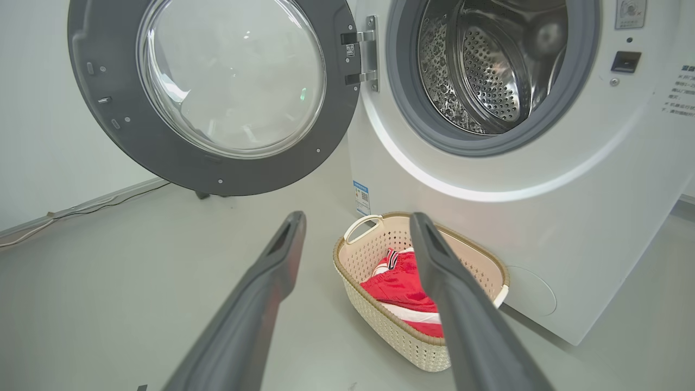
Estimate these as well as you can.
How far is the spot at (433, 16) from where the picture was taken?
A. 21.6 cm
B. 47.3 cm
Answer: B
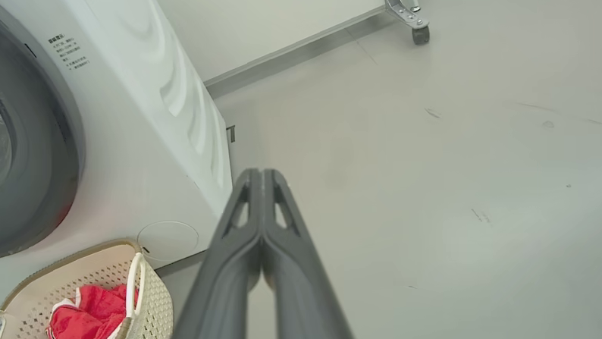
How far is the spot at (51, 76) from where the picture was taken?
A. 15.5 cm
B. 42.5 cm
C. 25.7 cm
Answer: B
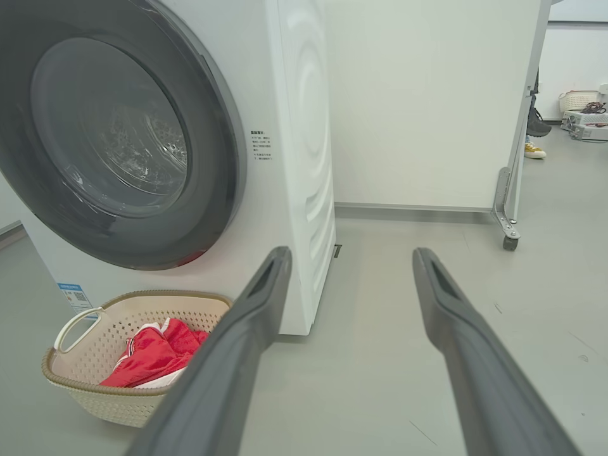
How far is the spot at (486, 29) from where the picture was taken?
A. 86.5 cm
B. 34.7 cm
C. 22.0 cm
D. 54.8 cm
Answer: A
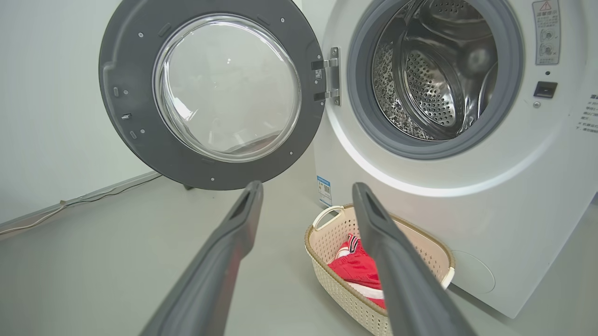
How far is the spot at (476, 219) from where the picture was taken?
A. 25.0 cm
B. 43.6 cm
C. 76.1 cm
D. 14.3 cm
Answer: B
